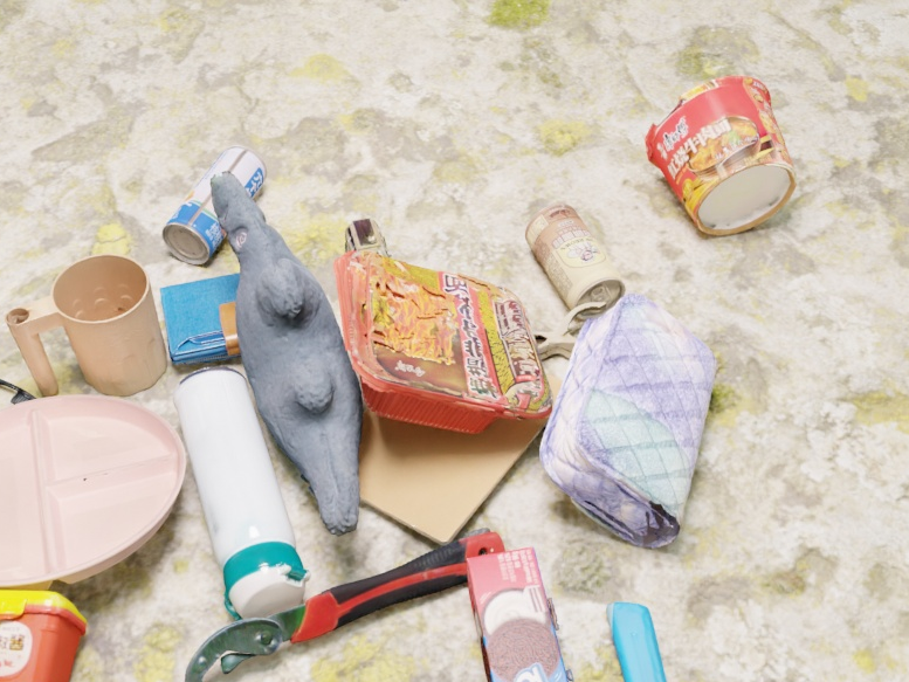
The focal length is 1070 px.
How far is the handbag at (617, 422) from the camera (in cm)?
91.6
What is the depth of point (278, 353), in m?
0.873
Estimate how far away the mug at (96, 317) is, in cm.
95.9
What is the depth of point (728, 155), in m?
1.051
